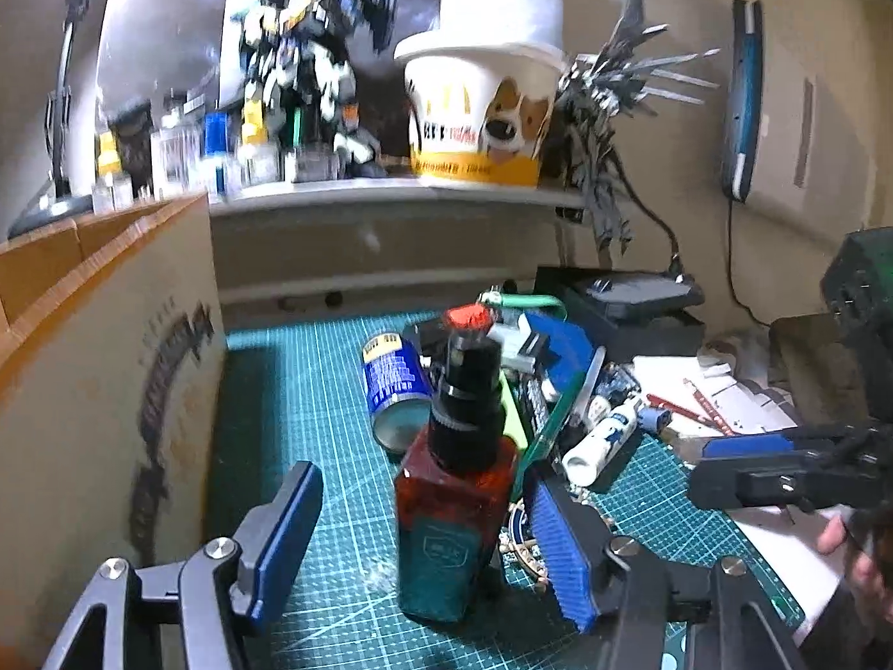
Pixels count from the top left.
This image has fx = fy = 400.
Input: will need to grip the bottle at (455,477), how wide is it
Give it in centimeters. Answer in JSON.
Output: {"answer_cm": 3}
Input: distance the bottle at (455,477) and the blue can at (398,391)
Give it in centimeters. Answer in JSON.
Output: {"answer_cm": 13}
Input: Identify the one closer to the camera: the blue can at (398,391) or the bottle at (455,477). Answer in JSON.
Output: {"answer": "bottle"}
